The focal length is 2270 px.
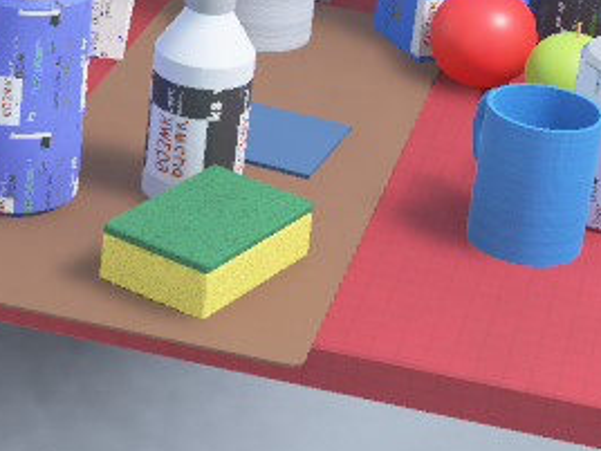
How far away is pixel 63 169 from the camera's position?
1.333m

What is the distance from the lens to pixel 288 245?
4.290 ft

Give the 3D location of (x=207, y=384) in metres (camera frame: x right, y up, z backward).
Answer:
(-0.104, -0.178, -2.557)

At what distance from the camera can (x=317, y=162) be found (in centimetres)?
144.5

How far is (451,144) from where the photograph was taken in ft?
4.945

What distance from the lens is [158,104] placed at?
135.3 cm

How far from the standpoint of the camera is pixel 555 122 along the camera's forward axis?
4.561 ft

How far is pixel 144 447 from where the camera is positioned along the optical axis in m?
2.427

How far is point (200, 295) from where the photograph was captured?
124.3 cm

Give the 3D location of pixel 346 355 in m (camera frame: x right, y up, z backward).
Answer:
(0.025, -0.071, -1.244)

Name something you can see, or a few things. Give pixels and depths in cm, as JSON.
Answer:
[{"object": "sponge", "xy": [205, 241], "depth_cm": 125.9}]
